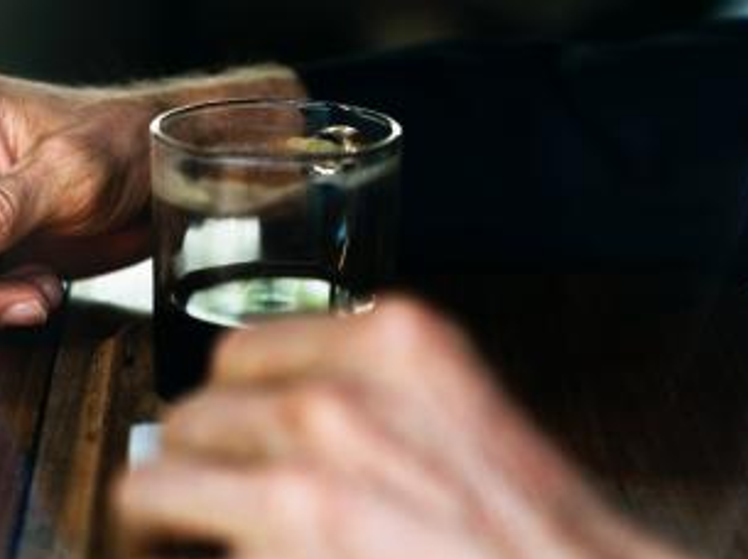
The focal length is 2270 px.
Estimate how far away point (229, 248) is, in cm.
70.9
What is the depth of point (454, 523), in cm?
53.4
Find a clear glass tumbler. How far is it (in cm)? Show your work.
Pixel: (266, 219)
Edges: (155, 329), (378, 114)
Span in the image = √((378 − 155)² + (329 − 114)²) = 310 px
Actual span ≈ 9.7 cm
Depth = focal length × actual span ÷ span in the image = 2270 × 9.7 ÷ 310 = 71.0 cm
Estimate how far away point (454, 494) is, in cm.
53.8
